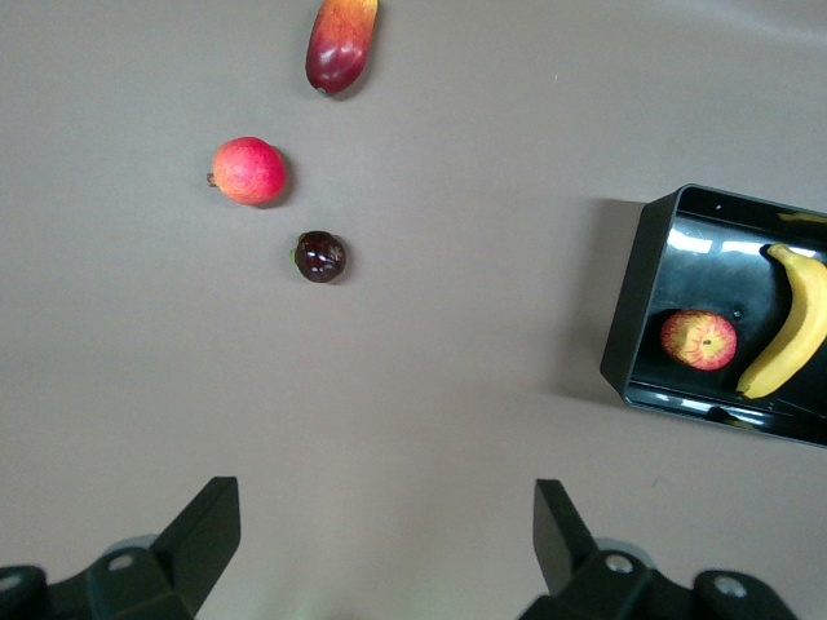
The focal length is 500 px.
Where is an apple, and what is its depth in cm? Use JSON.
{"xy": [699, 339], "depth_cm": 56.2}
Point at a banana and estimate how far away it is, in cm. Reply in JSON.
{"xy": [803, 335], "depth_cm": 58.5}
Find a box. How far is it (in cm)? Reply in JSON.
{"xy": [695, 257], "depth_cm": 61.6}
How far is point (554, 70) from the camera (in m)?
0.589
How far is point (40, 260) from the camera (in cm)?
62.9
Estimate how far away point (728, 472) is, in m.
0.653
